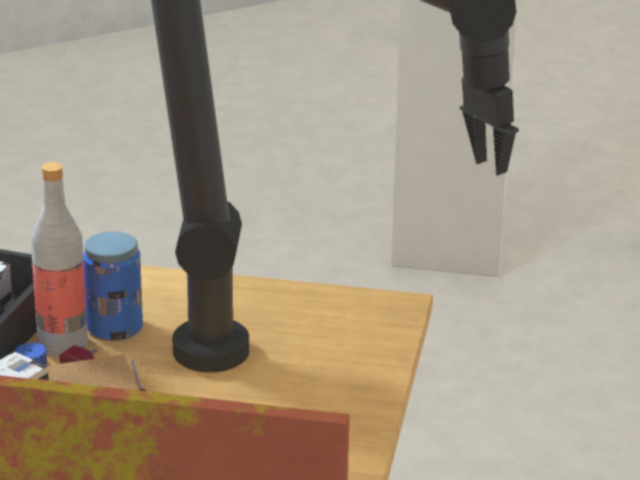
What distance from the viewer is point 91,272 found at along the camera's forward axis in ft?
8.810

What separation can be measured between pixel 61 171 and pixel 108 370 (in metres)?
0.298

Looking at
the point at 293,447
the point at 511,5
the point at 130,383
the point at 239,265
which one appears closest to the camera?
the point at 293,447

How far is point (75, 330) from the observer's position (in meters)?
2.682

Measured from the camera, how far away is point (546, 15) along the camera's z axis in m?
6.183

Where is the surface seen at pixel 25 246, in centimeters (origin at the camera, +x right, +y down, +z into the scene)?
(-76.5, 1.7, 460.7)

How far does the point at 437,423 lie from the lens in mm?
3895

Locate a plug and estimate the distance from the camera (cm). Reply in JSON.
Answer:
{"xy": [76, 354], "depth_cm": 265.2}

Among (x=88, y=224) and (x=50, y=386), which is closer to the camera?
(x=50, y=386)

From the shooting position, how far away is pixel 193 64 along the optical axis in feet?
8.060

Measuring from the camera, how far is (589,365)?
4119 mm

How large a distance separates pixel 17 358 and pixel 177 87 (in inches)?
17.93

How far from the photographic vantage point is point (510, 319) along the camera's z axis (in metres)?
4.304

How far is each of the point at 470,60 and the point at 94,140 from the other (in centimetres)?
290.1

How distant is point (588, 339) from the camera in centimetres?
422.4

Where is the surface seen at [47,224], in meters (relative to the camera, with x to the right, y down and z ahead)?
(-0.401, -0.023, 2.606)

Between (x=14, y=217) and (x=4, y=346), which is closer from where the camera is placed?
(x=4, y=346)

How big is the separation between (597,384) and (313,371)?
1529 mm

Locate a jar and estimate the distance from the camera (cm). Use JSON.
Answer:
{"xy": [113, 286], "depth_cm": 268.6}
